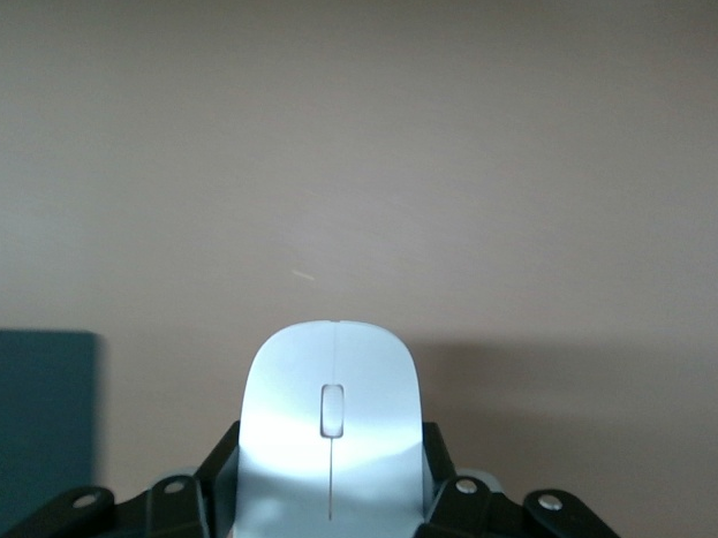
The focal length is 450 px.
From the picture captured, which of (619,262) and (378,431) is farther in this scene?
(619,262)

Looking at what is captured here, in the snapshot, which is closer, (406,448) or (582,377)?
(406,448)

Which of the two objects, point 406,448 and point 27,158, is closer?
point 406,448

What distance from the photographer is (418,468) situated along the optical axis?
0.133 meters

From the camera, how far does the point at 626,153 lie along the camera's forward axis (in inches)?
11.46

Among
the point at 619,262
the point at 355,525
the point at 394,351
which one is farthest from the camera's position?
the point at 619,262

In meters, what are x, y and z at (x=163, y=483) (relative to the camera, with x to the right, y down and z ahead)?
(-0.051, 0.055, 0.114)

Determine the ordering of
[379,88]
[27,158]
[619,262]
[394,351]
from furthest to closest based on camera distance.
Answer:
[27,158] → [379,88] → [619,262] → [394,351]

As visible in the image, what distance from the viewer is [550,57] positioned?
0.985 feet

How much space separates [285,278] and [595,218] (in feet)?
0.703

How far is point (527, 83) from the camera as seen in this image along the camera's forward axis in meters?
0.302

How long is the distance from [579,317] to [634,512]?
0.130 m

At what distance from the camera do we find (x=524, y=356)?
296 mm

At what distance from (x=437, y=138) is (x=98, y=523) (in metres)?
0.279

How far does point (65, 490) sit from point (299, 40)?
0.382 m

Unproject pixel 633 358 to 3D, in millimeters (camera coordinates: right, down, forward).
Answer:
(178, 58, 286)

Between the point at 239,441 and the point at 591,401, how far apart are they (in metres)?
0.244

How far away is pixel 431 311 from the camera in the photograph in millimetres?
306

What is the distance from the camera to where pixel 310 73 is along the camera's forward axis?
32.3 cm

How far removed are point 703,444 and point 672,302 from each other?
0.091 metres

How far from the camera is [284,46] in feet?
1.071

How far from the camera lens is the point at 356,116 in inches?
12.48

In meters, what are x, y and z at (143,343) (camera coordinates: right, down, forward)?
(-0.162, 0.056, 0.334)
